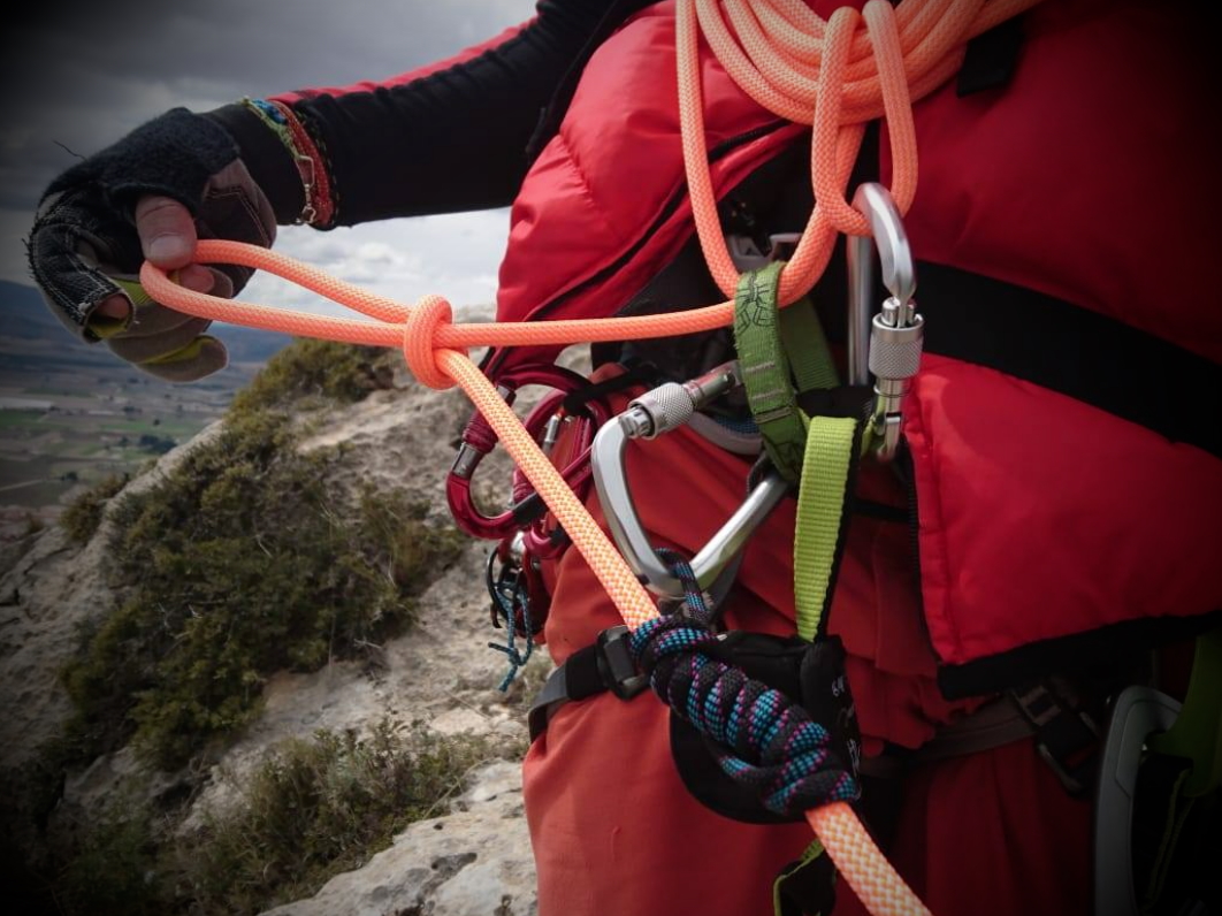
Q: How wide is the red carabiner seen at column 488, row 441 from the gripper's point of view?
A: 2.5 inches
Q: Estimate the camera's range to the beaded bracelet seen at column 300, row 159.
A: 19.8 inches
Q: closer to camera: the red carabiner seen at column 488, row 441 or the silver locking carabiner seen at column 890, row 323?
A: The silver locking carabiner
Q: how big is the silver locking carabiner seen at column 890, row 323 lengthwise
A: 3.7 inches
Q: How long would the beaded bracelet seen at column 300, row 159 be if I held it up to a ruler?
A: 2.9 inches
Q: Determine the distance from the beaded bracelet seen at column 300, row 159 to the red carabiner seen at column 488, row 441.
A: 7.6 inches
